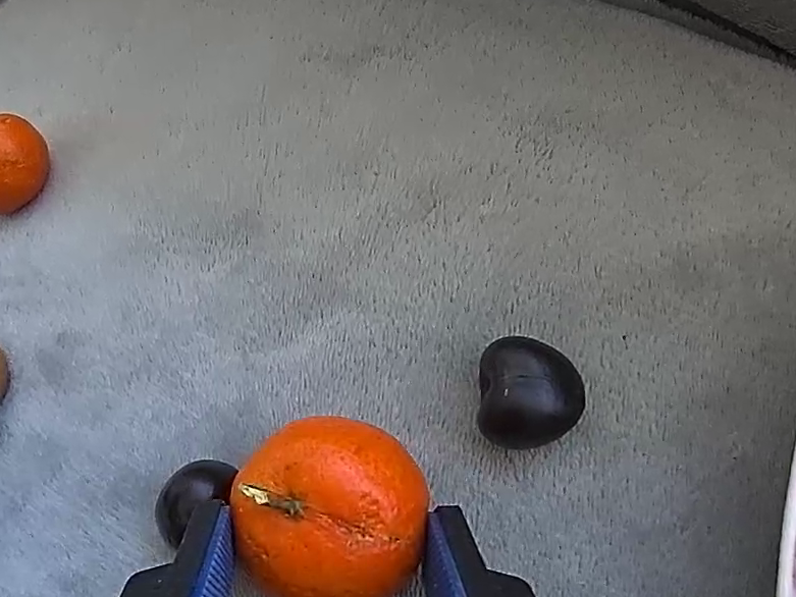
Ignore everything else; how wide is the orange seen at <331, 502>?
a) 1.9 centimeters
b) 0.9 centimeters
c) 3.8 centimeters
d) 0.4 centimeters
c) 3.8 centimeters
